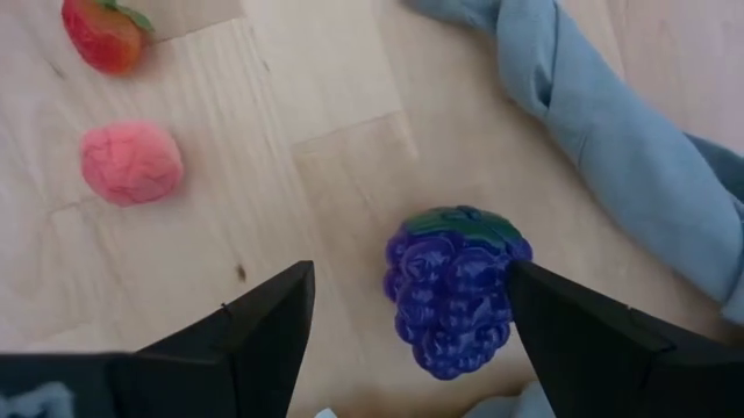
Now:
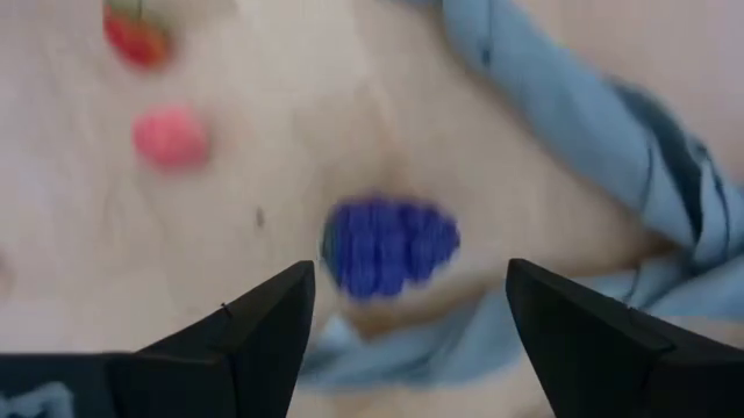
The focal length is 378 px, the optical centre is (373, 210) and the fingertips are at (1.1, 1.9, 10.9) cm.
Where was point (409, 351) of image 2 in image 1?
out of view
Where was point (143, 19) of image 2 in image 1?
[118, 8]
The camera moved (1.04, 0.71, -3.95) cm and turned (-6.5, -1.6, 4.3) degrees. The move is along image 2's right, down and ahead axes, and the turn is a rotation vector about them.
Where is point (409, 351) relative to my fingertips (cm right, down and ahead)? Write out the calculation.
Match in image 1: out of view, so can't triangulate
Depth by eye ≈ 18.0 cm
Right of the camera = (x - centre x) * depth / focal length = (409 - 373) * 18.0 / 378 = 1.7 cm
Down from the camera = (y - centre y) * depth / focal length = (351 - 210) * 18.0 / 378 = 6.7 cm
Offset = (right, down, depth) - fingertips = (1.7, 6.7, 18.0) - (1.1, 1.9, 10.9) = (0.6, 4.8, 7.1) cm
Between the fingers? no
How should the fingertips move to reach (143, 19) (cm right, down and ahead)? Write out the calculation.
Match in image 1: (118, 8)
Lens distortion: small
Without the rotation = (118, 8) rotated by (6.5, 1.6, -4.3) degrees = (100, -25)
Shift in y = -25 - 19 = -44 px
Pixels from centre = -25 - 210 = -235 px
Depth = (focal length * move down - pixels from centre * move ahead) / shift = (378 * 0.71 - (-235) * (-3.95)) / (-44) = (268.38 - 928.25) / (-44) = -659.87 / (-44) = 15.0 cm
Right of the camera = (x - centre x) * depth / focal length = (143 - 373) * 15.0 / 378 = -9.1 cm
Down from the camera = (y - centre y) * depth / focal length = (19 - 210) * 15.0 / 378 = -7.6 cm
Offset = (right, down, depth) - fingertips = (-9.1, -7.6, 15.0) - (1.1, 1.9, 10.9) = (-10.2, -9.5, 4.1) cm
Between the fingers? no
